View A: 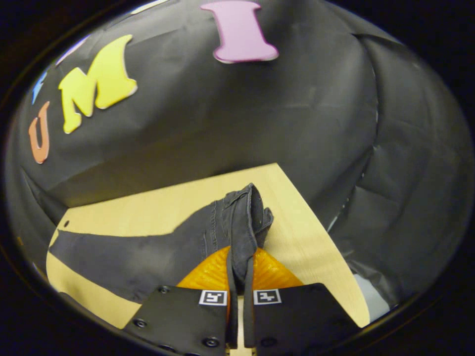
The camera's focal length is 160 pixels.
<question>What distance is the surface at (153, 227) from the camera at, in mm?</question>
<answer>I'd say 345mm.</answer>
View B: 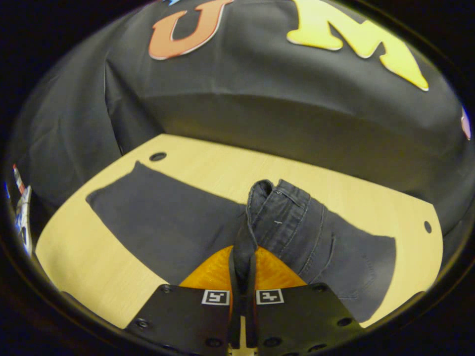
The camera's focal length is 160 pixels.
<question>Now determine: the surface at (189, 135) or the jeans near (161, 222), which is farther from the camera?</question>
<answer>The more distant is the surface at (189, 135).</answer>
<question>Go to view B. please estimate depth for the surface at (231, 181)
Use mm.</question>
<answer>Close to 330mm.</answer>
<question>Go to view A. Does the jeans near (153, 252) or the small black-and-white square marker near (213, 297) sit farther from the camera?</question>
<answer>The farther one is the jeans.</answer>
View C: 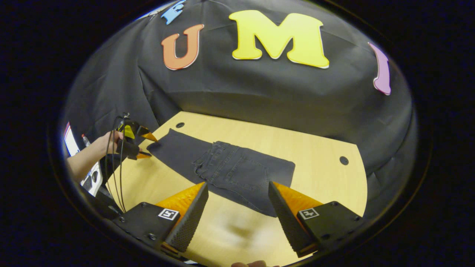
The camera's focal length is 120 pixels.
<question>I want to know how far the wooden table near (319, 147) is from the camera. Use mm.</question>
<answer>Estimated at 436mm.</answer>
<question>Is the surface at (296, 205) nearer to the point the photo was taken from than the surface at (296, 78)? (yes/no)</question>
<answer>yes</answer>
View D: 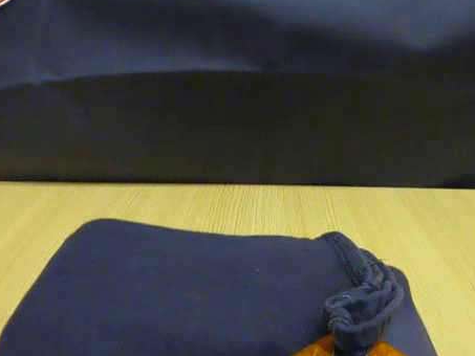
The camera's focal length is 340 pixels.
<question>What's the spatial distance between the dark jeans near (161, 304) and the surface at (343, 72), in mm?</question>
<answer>It's about 306mm.</answer>
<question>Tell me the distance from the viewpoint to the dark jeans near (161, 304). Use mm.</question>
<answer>Close to 207mm.</answer>
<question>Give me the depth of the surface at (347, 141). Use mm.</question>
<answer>381mm.</answer>
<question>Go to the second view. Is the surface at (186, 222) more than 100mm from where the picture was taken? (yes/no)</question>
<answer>yes</answer>
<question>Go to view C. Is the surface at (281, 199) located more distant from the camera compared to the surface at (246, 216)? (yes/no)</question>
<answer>no</answer>
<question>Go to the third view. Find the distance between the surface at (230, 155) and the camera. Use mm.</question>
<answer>Around 386mm.</answer>
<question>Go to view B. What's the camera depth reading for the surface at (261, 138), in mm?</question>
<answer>That's 389mm.</answer>
